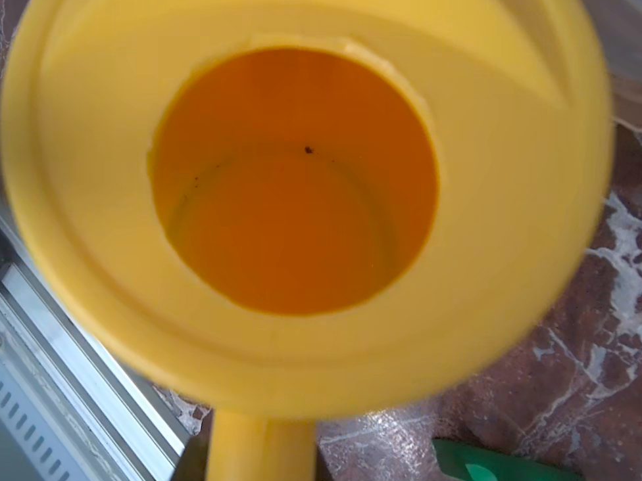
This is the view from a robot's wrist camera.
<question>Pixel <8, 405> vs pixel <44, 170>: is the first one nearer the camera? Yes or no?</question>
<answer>No.</answer>
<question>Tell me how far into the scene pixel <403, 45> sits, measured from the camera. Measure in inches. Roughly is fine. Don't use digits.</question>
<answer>Three inches.</answer>
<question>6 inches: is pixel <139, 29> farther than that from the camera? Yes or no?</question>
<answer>No.</answer>
